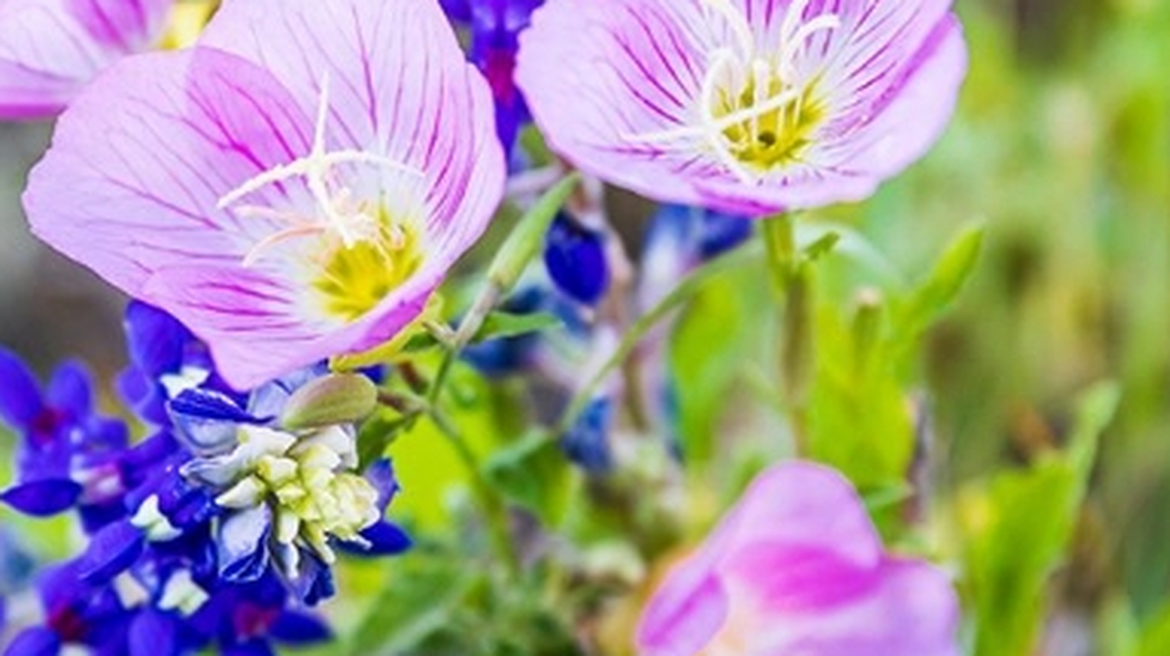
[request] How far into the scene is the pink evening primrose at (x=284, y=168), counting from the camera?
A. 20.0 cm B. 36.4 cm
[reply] B. 36.4 cm
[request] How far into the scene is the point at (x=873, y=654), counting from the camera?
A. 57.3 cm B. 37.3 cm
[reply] B. 37.3 cm
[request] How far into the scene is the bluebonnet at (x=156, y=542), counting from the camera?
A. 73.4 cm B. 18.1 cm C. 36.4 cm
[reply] C. 36.4 cm
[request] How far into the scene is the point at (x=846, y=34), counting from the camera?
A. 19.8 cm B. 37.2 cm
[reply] B. 37.2 cm
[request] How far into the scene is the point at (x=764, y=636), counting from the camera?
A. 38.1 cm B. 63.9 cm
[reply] A. 38.1 cm
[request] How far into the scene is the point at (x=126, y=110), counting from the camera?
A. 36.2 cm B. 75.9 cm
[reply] A. 36.2 cm
